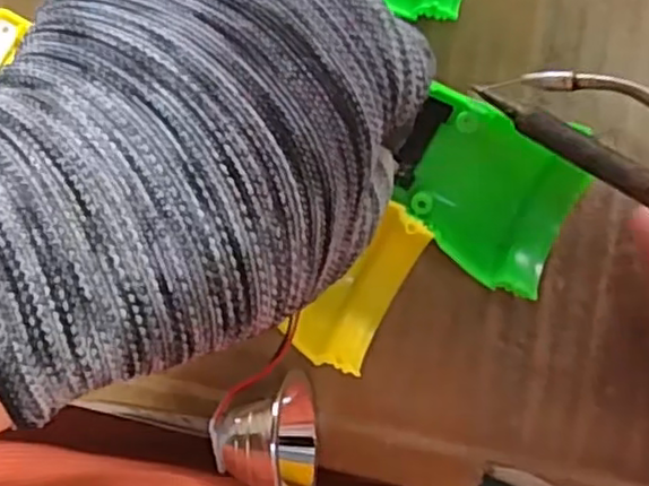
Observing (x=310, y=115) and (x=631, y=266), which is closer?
(x=310, y=115)

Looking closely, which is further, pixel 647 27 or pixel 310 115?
pixel 647 27

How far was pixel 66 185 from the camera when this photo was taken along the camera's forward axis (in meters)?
0.128

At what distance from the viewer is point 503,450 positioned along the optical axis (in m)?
0.258

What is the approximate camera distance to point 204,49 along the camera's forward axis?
134 millimetres

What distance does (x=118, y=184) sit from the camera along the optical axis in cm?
12.8

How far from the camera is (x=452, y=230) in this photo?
0.786ft

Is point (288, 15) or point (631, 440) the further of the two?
point (631, 440)

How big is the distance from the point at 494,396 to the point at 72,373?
161mm

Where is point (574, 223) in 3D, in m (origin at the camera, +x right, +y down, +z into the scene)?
(0.078, -0.008, 0.250)

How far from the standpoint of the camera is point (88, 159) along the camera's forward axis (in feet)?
0.423

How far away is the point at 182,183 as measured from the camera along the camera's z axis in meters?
0.129

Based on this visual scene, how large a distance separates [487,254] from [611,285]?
4.1 centimetres

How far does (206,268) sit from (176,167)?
0.019m

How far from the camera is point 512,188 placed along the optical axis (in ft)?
0.805

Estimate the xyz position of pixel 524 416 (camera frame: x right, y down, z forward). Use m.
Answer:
(0.062, 0.054, 0.256)

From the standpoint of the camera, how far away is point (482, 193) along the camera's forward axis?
0.800 ft

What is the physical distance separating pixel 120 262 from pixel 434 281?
144mm

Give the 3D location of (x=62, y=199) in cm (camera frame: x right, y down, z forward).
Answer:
(-4.8, -0.8, 12.7)

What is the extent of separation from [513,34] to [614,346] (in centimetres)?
10.4

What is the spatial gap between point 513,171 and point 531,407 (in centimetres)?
7.6
